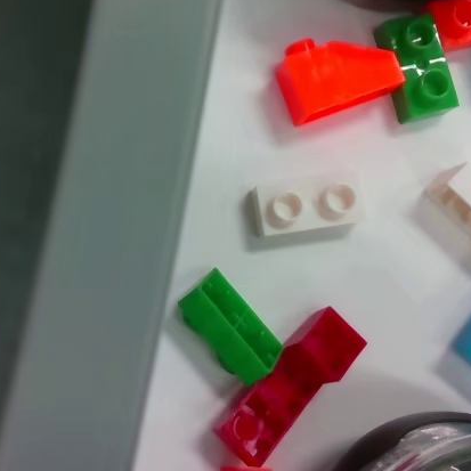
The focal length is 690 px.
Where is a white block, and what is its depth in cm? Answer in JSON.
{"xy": [316, 202], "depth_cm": 20.9}
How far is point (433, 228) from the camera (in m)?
0.22
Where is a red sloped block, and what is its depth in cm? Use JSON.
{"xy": [329, 78], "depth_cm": 20.8}
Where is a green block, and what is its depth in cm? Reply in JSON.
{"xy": [214, 310], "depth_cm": 20.1}
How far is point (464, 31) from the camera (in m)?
0.22
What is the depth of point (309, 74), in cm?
20.9
